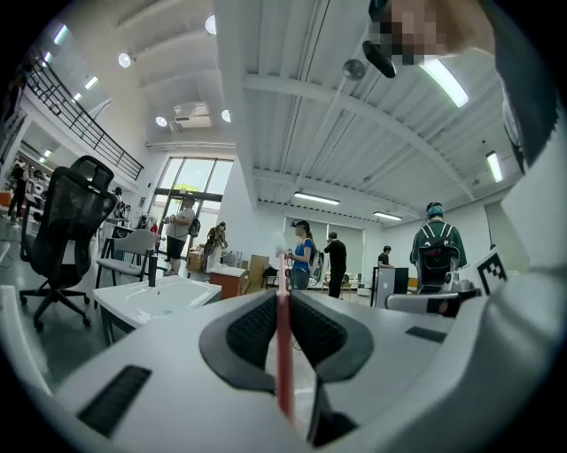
What's the distance to the point at (197, 264) from the camera position? In meters, please.

~3.34 m

How much farther away does the point at (194, 119) sit than the point at (218, 271)? In meters, please.

~2.08 m

Any idea how far the point at (215, 185) is from the point at (268, 240)? In meters, please.

~3.07 m

How far back from the lens is the point at (215, 185)? In meters, please.

~4.91 m

What depth would a depth sensor at the camera report for the point at (190, 183)? In meters, please.

~4.81 m

distance camera the point at (178, 198)
In meters, please.

~4.57 m

distance from camera to the point at (268, 240)? In meters, please.

~4.57 m

how far between the point at (218, 271) and the point at (178, 198)
In meters, please.

~4.82 m

